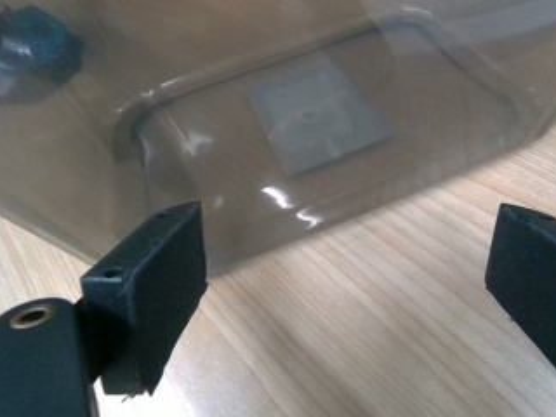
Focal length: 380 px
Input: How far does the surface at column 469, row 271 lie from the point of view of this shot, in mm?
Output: approx. 126 millimeters
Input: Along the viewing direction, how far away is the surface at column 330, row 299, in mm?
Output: approx. 130 millimeters
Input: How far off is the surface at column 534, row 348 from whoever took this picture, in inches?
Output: approx. 4.3 inches
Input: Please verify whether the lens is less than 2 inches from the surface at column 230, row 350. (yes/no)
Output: no
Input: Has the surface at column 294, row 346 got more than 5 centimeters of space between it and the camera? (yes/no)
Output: yes
